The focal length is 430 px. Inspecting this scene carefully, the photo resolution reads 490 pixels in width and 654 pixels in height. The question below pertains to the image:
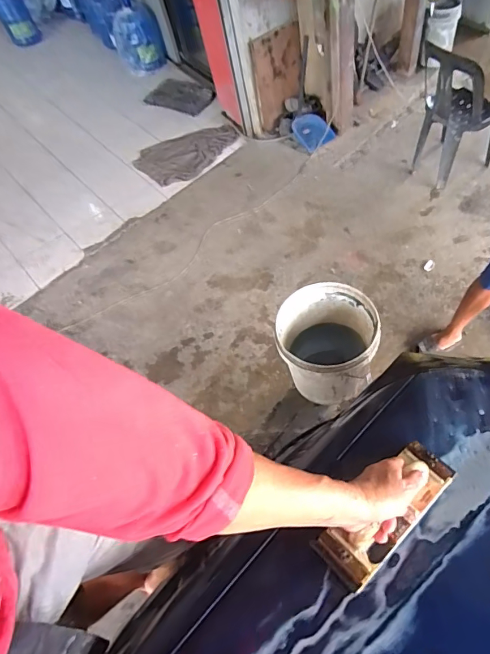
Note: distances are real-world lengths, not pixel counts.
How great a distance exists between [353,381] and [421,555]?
795mm

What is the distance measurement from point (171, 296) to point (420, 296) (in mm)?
1471

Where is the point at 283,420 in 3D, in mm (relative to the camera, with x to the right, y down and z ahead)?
(152, 338, 1494)

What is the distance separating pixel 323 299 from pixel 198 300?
1.322 metres

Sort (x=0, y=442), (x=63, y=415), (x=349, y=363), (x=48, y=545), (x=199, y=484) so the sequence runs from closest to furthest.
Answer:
(x=0, y=442)
(x=63, y=415)
(x=199, y=484)
(x=48, y=545)
(x=349, y=363)

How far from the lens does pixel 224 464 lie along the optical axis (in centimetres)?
39.6

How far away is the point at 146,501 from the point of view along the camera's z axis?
0.345 meters

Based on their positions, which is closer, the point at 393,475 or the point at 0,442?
the point at 0,442

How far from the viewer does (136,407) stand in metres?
0.342

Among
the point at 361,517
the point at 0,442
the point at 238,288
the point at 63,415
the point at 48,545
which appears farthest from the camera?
the point at 238,288

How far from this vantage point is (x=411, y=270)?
8.157ft

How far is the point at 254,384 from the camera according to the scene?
2.216m

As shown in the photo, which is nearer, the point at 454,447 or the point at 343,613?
the point at 343,613

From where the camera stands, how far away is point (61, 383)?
0.923 ft

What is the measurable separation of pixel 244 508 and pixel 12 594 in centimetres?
23.0

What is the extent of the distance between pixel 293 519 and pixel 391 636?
8.15 inches

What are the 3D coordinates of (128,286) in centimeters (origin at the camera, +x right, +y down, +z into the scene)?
(-64.4, -22.1, 277.5)

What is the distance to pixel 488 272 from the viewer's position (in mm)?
1690

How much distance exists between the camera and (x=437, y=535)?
0.545 meters

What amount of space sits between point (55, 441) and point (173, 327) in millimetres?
2262

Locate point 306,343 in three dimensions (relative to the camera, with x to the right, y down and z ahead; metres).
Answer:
(0.254, 0.073, 1.607)

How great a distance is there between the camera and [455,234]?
101.44 inches

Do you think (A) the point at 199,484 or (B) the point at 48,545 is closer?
(A) the point at 199,484
